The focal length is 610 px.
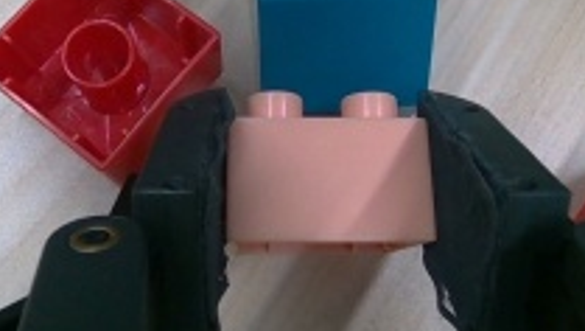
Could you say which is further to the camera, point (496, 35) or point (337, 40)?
point (496, 35)

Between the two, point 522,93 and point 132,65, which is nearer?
point 132,65

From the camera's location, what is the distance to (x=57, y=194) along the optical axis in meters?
0.122

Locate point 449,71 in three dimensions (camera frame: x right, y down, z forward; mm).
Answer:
(34, -21, 133)

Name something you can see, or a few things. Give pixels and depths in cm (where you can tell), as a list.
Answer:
- pink brick (323, 189)
- dark blue brick (345, 9): 10.5 cm
- upturned red brick (96, 63): 11.2 cm

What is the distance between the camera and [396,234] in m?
0.086

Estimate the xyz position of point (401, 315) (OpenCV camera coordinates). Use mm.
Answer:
(21, 29, 122)

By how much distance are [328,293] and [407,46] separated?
5.0cm

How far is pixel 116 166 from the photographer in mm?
104

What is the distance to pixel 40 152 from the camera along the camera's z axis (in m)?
0.124

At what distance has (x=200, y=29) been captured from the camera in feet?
0.353

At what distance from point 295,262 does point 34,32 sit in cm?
6.6

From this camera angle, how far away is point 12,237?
0.395ft

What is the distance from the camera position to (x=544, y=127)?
132mm

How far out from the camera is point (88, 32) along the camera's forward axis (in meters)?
0.107

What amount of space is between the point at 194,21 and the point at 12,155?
1.96 inches

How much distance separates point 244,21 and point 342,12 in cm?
3.3
